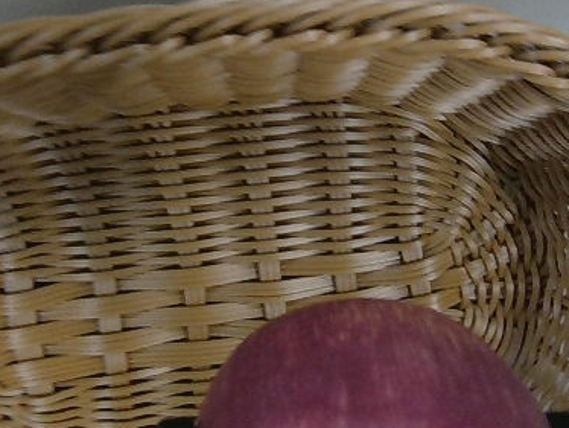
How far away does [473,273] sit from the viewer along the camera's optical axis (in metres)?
0.29

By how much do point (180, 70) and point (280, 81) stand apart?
3.6 cm

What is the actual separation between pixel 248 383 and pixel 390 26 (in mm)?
111

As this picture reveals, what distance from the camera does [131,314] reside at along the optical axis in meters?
0.28

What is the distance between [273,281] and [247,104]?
2.80 inches

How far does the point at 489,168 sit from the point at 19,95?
0.17 meters

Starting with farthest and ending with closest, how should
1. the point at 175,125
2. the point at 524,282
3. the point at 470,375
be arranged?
the point at 524,282 → the point at 175,125 → the point at 470,375

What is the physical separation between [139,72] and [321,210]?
3.78 inches

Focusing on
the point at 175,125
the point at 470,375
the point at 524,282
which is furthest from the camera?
the point at 524,282

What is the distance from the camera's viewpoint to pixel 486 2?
26.8 cm

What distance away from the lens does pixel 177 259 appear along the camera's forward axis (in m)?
0.28

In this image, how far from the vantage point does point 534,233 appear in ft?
0.91

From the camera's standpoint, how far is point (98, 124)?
261 mm

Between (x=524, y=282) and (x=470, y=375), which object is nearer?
(x=470, y=375)

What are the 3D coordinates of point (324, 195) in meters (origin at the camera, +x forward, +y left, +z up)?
(0.273, -0.016, 0.007)

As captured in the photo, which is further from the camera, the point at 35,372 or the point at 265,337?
the point at 35,372

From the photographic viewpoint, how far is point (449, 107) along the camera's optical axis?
0.821 ft

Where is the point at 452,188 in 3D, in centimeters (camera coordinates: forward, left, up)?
(27.6, -6.6, 1.0)

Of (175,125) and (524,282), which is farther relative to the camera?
(524,282)

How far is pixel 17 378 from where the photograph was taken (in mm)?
284

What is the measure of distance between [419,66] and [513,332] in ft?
0.43

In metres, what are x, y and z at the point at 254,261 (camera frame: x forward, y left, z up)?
(0.279, 0.012, -0.018)

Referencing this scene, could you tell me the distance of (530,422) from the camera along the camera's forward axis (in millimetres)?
134
